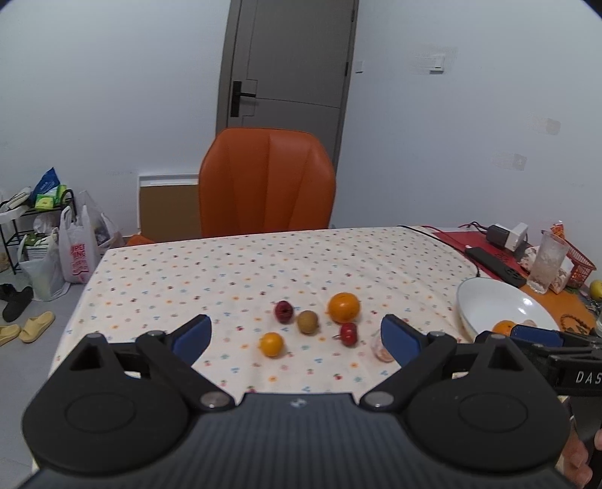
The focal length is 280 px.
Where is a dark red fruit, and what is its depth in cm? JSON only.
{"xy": [283, 311], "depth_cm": 32.8}
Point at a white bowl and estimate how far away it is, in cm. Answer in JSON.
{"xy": [485, 301], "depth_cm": 38.2}
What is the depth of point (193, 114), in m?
1.525
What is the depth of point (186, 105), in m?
1.477
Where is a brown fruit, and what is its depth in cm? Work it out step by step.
Pixel: (308, 318)
Edge pixels: (307, 310), (307, 334)
Apparent size = 334 - 310 = 24 px
Actual size ≈ 2.8 cm
Depth = focal length * actual size / apparent size = 280 * 2.8 / 24 = 32.7 cm
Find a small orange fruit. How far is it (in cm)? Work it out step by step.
Pixel: (343, 306)
Edge pixels: (327, 307), (360, 307)
Apparent size = 360 - 327 = 33 px
Actual size ≈ 4.0 cm
Depth = focal length * actual size / apparent size = 280 * 4.0 / 33 = 33.9 cm
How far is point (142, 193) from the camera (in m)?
1.524
